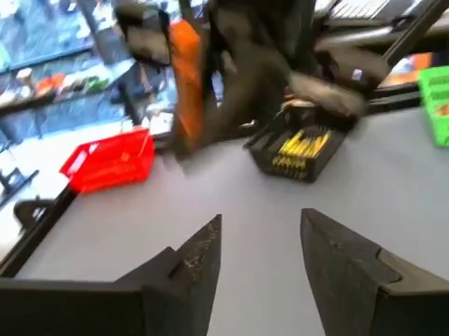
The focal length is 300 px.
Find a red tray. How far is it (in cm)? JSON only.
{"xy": [123, 164], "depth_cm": 50.3}
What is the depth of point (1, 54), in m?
3.012
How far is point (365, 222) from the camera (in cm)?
33.4
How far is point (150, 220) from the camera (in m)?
0.427
